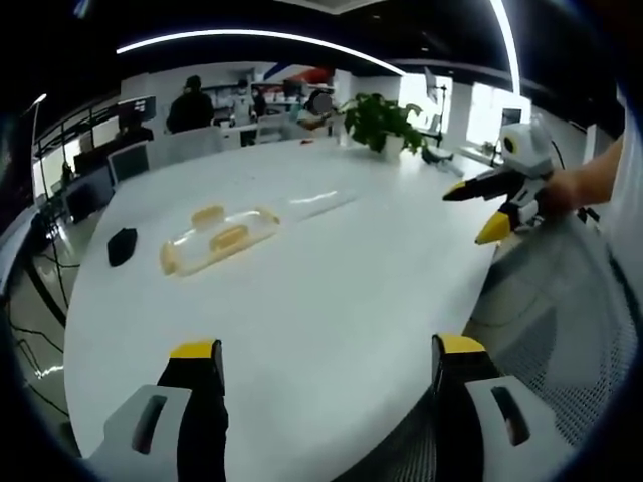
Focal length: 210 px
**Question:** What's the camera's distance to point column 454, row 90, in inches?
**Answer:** approximately 144.1 in

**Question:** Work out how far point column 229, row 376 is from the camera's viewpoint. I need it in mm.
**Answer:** approximately 145 mm

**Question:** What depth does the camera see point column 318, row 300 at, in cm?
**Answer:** approximately 22.7 cm

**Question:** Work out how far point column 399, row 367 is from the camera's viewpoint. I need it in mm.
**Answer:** approximately 162 mm

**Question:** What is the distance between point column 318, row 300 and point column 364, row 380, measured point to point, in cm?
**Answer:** approximately 10.0 cm

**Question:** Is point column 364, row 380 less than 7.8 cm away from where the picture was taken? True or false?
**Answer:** false

